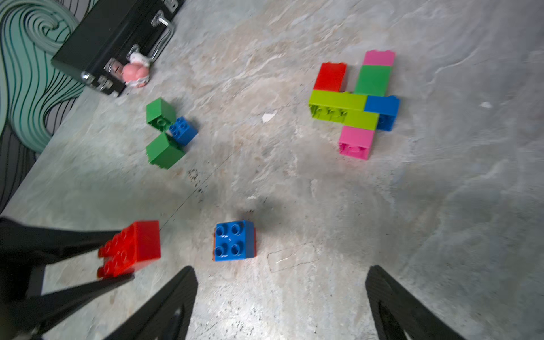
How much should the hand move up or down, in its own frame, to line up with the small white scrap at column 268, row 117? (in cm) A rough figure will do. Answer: Up 2 cm.
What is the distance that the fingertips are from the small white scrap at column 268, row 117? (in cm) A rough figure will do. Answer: Approx. 23 cm.
